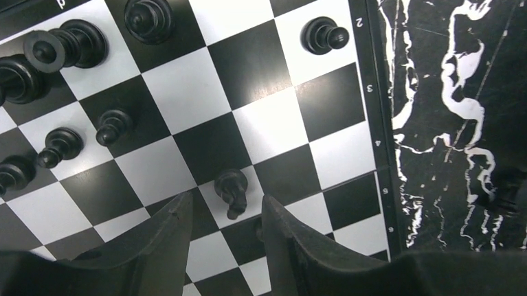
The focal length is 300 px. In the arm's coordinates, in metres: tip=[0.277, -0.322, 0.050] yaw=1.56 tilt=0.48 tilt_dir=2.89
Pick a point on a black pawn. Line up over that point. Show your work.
Black pawn: pixel (230, 185)
Where the gripper would land: (224, 196)
Gap right in the picture ≈ 0.003 m
Gap up in the picture ≈ 0.006 m
Picture right, in the arm's axes = (cos(yaw), sin(yaw)) = (cos(1.56), sin(1.56)) = (0.011, 1.000)
Picture up, in the arm's axes = (-sin(yaw), cos(yaw)) = (-1.000, 0.011)
Move = gap right · picture right + gap up · picture up = 0.003 · (0.011, 1.000) + 0.006 · (-1.000, 0.011) = (-0.006, 0.003) m
Target = tip + move = (0.277, -0.322) + (-0.006, 0.003) = (0.271, -0.319) m
Distance to move = √((-0.006)² + 0.003²) = 0.007 m
Lined up already (within 0.02 m)? 0.007 < 0.02, so yes
